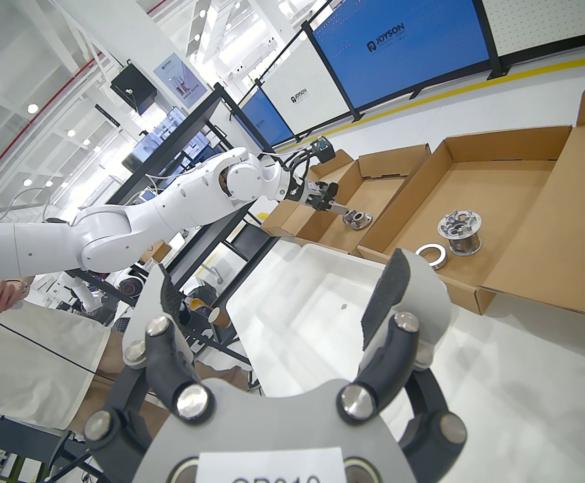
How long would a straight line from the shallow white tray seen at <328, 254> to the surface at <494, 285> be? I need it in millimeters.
~277 mm
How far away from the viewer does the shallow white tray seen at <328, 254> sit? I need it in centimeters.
~47.3 cm
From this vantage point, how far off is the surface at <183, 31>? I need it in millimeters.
~3269 mm
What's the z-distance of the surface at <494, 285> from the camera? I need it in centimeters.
~24.2 cm
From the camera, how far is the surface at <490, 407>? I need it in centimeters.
~22.5 cm
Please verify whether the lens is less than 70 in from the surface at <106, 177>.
No
